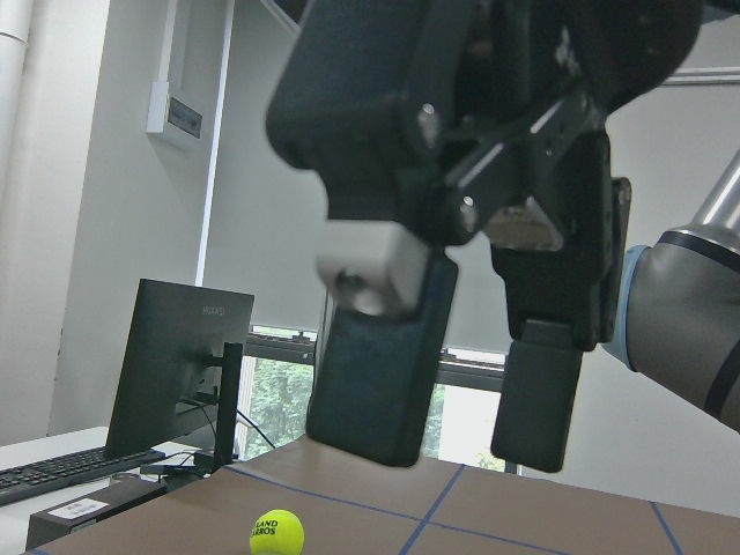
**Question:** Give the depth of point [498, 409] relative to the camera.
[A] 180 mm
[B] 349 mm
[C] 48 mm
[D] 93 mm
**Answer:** [A]

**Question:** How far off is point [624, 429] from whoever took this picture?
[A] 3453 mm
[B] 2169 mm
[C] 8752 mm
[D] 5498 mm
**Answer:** [B]

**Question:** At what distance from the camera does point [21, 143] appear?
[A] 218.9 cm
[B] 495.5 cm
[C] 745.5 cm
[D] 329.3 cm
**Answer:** [A]

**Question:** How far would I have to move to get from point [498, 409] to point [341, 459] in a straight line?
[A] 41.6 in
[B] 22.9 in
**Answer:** [A]

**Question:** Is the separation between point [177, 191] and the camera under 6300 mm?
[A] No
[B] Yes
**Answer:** [B]

